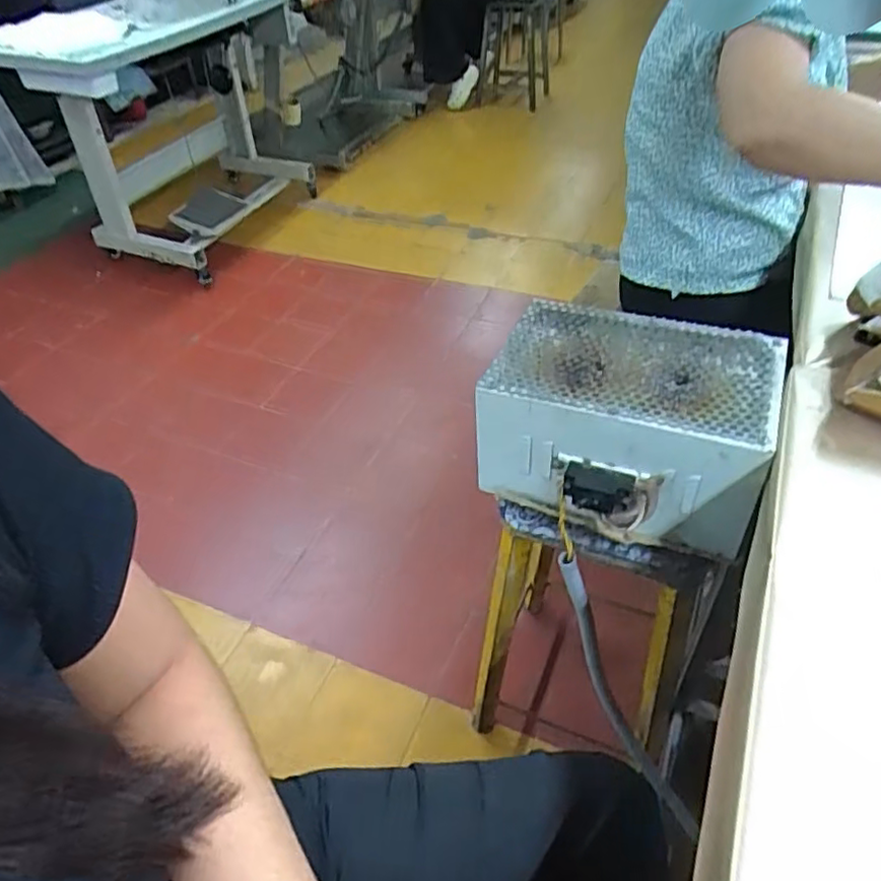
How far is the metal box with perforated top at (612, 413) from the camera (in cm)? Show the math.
Edges: (475, 405), (775, 452)
Actual size ~ 35.4 cm
Size in the image = sqrt((775 - 475)**2 + (452 - 405)**2) = 304 px
Focal length ~ 650 px
Depth = focal length * actual size / size in the image = 650 * 35.4 / 304 = 75.7 cm
